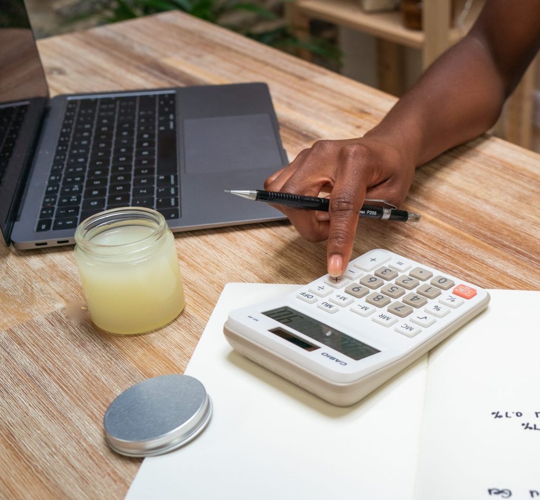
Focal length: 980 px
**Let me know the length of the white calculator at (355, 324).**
That's around 14.4 centimeters.

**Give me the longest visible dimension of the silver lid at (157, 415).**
around 5.9 centimeters

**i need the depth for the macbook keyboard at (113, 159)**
77.9 centimeters from the camera.

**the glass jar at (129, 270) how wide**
I'd say 5.9 centimeters.

